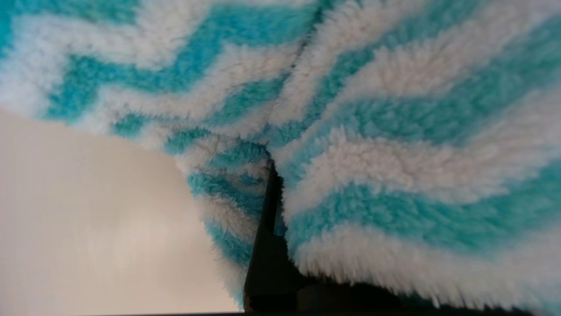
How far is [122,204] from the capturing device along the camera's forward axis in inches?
4.68

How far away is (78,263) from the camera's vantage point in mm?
127

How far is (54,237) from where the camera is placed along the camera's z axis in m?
0.119

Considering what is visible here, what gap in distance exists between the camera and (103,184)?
11.3cm

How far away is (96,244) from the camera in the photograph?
0.124 m

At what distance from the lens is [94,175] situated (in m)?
0.110

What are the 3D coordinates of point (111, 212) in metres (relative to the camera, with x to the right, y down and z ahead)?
(-0.072, 0.023, 0.119)

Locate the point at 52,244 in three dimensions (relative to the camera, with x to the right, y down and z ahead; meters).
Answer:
(-0.099, 0.036, 0.120)

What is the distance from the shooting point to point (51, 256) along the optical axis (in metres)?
0.123

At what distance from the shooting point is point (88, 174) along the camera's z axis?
0.359ft

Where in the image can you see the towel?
(394, 131)
